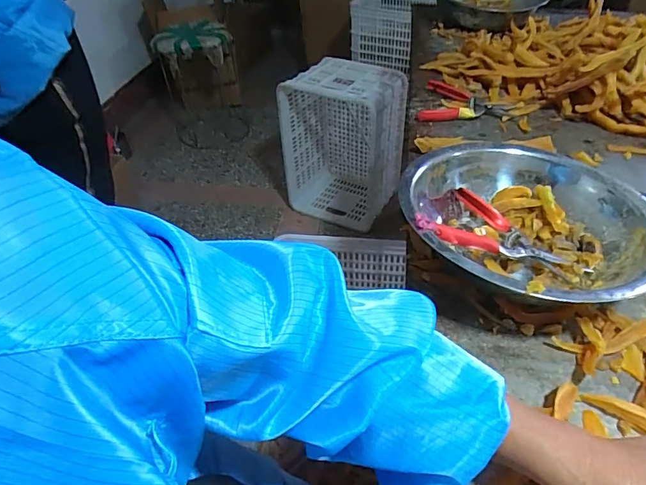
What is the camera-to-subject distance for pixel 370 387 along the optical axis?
288 mm

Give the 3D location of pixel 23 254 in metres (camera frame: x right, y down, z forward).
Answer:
(-0.113, 0.005, 0.176)

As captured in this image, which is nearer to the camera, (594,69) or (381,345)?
(381,345)

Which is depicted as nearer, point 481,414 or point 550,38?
point 481,414

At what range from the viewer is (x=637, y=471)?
0.25 meters

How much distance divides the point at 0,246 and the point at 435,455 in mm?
256

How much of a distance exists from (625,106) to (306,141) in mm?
1185

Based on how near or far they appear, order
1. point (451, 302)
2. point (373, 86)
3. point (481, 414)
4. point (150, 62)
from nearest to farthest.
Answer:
point (481, 414), point (451, 302), point (373, 86), point (150, 62)

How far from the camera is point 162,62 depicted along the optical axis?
2289 millimetres

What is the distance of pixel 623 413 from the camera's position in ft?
1.12

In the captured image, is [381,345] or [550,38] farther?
[550,38]

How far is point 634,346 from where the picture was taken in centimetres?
38.7

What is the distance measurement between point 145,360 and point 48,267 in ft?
0.21

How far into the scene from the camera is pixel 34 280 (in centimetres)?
17.6

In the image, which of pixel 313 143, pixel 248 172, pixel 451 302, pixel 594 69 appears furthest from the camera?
pixel 248 172

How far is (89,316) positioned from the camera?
0.19 metres

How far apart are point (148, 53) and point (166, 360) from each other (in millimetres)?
2496

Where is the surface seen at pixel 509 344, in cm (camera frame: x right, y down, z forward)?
(18.2, 9.8, 40.5)

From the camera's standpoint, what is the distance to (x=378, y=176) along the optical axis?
5.435 ft

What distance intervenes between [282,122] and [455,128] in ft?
3.20

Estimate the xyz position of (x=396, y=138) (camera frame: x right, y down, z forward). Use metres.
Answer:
(0.276, -0.386, 1.591)

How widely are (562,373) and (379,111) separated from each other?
1.19 metres

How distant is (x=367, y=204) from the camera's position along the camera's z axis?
176.2cm
